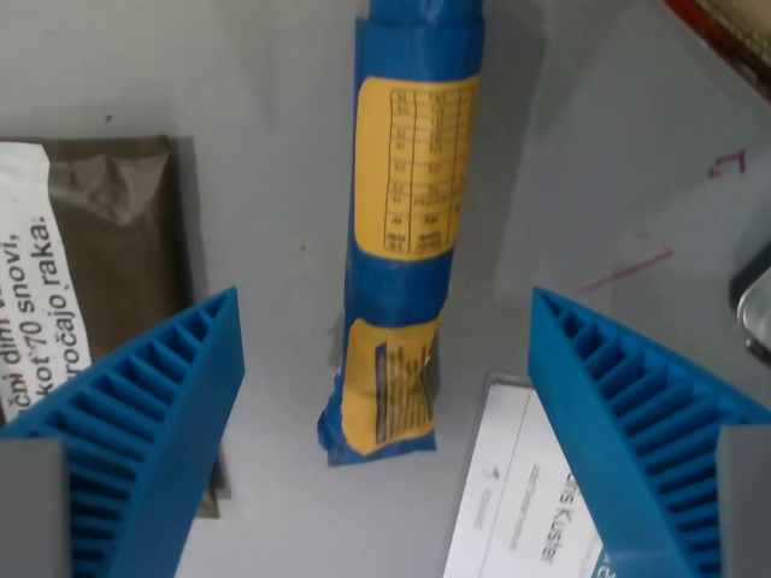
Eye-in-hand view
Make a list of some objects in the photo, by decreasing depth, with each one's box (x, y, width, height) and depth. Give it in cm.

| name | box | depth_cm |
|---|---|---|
| white business card | [443, 383, 161, 195] | 28.2 |
| red-rimmed object | [664, 0, 107, 100] | 21.1 |

